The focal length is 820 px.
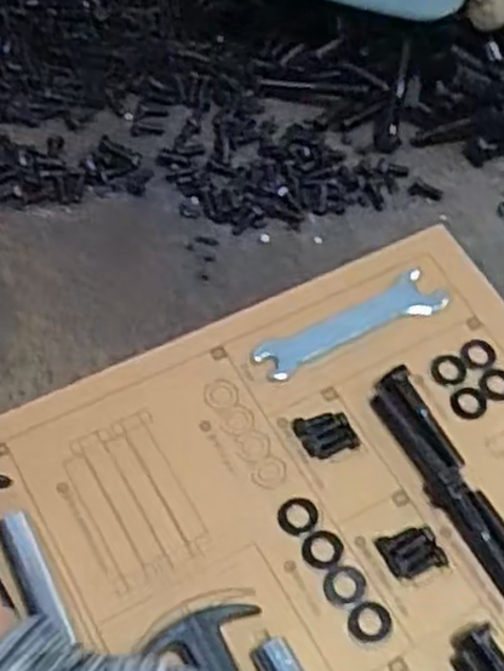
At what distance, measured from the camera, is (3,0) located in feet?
1.917

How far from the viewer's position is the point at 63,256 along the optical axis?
48.3 cm

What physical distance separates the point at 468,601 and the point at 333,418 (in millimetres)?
109

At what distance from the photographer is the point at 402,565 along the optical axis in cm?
36.2

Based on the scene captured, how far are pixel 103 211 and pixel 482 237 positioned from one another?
0.229 meters

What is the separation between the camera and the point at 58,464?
0.388m

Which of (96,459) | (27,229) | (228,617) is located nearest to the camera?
(228,617)

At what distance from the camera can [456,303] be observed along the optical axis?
0.452m

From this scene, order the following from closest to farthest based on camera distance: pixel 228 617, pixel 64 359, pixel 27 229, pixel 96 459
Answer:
1. pixel 228 617
2. pixel 96 459
3. pixel 64 359
4. pixel 27 229

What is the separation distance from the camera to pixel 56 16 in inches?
22.78

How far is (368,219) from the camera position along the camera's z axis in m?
0.506

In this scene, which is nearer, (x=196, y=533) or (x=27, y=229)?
(x=196, y=533)

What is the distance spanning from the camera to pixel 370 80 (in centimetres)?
55.4

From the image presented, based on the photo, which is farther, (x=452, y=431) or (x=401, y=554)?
(x=452, y=431)

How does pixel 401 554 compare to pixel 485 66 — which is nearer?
pixel 401 554

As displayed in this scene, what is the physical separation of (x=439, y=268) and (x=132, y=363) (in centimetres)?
17.8

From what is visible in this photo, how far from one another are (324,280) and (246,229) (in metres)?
0.067

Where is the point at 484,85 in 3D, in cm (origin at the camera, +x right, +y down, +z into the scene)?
(14.9, -15.8, 53.9)

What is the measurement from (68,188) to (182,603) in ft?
0.874

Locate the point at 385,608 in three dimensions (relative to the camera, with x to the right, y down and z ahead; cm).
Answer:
(6.0, 12.3, 35.4)

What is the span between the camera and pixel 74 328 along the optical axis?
456 mm

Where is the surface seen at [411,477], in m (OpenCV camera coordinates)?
(0.078, 0.070, 0.390)

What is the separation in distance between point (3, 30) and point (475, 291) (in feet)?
1.146
